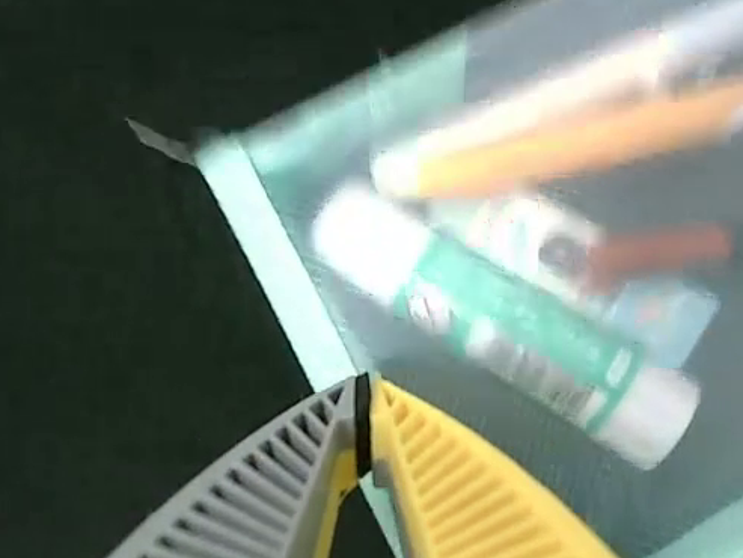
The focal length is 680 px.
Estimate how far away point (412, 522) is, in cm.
9.6
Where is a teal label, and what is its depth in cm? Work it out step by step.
Position in the image: (519, 321)
Endpoints: (414, 269), (622, 394)
Size in the image = √((622 − 414)² + (394 − 269)²) = 243 px
Physical size ≈ 5.2 cm
Depth = focal length × physical size / size in the image = 680 × 5.2 / 243 = 14.6 cm
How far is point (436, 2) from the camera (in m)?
0.163
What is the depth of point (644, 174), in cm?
15.2
